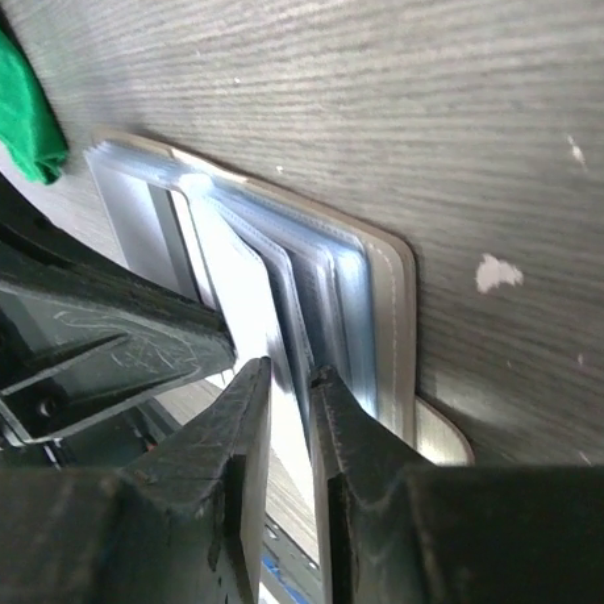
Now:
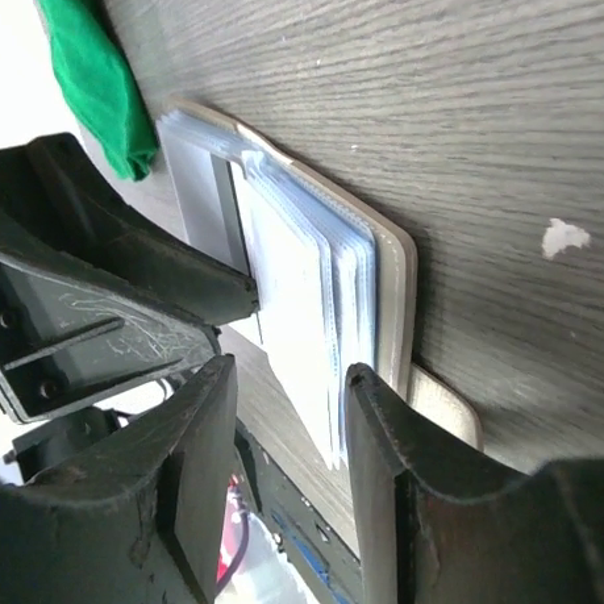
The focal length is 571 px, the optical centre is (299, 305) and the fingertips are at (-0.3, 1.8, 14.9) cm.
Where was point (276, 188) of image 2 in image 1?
[228, 210]
